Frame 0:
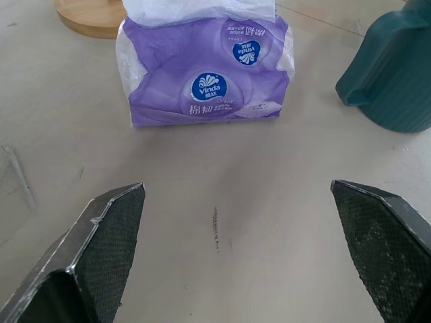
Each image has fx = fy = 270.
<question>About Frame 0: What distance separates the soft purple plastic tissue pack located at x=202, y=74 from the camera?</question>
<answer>0.186 metres.</answer>
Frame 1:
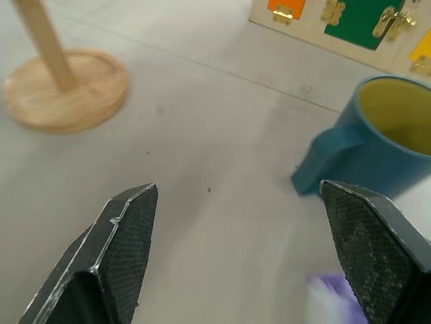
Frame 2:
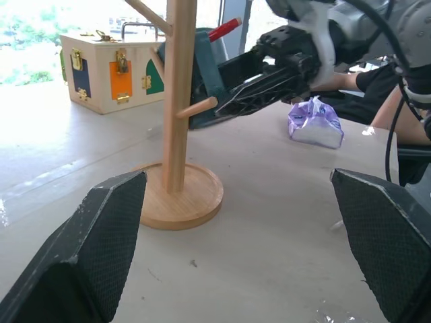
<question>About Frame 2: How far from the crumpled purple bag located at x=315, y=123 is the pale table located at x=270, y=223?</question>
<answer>0.261 metres.</answer>
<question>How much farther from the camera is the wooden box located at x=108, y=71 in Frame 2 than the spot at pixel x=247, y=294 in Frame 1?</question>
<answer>0.288 metres.</answer>
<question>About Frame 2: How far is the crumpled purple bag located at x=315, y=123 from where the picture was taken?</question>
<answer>0.478 metres.</answer>
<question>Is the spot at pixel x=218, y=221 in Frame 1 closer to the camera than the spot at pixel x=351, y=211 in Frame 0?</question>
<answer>Nope.</answer>
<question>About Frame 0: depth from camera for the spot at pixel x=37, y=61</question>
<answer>0.247 metres.</answer>
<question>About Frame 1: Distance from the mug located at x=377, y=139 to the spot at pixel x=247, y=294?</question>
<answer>0.138 metres.</answer>
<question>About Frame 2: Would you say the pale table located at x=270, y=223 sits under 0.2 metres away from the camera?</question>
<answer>Nope.</answer>
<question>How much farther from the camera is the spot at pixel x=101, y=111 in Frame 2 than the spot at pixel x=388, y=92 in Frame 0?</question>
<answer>0.297 metres.</answer>
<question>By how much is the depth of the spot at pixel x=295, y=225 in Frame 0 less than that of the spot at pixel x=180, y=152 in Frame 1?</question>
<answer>0.085 metres.</answer>
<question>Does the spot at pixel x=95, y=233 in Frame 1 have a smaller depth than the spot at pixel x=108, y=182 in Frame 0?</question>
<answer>Yep.</answer>
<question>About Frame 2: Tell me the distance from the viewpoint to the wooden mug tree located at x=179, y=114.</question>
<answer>0.246 metres.</answer>
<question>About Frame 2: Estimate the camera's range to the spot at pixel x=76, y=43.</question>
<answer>0.471 metres.</answer>
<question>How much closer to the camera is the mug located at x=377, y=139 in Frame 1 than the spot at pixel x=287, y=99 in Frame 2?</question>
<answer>0.102 metres.</answer>
